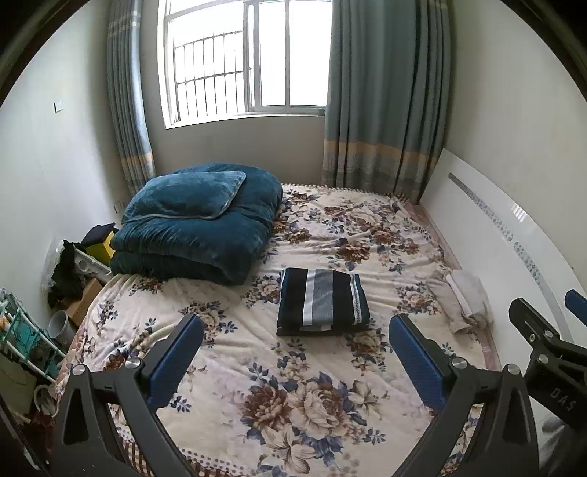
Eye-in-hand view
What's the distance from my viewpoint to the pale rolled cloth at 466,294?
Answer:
0.686 m
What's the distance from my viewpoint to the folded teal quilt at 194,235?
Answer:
0.764 m
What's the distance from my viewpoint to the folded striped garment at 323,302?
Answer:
0.706 m
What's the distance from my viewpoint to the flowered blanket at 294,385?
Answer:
0.561 m
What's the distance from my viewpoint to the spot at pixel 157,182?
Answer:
1.029 m
